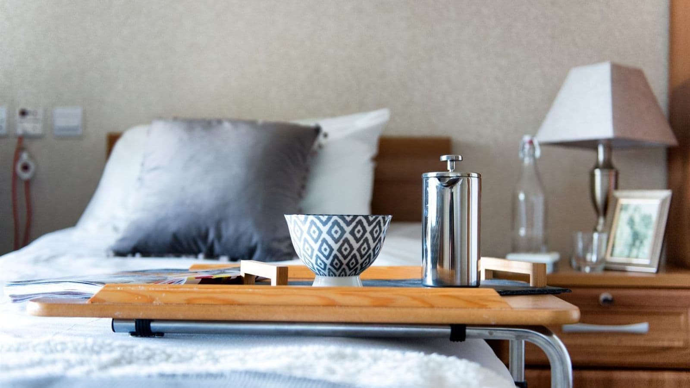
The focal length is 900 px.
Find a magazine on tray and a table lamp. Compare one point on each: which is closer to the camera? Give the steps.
Magazine on tray: at (104, 279), depth ≈ 135.6 cm
Table lamp: at (605, 121), depth ≈ 208.8 cm
Comparison: 135.6 < 208.8
Answer: magazine on tray
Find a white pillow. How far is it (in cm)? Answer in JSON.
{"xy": [322, 183], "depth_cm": 210.5}
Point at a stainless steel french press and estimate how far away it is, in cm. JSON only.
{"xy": [450, 226], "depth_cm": 133.7}
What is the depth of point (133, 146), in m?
2.24
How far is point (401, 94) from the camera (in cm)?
245.0
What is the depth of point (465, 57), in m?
2.44
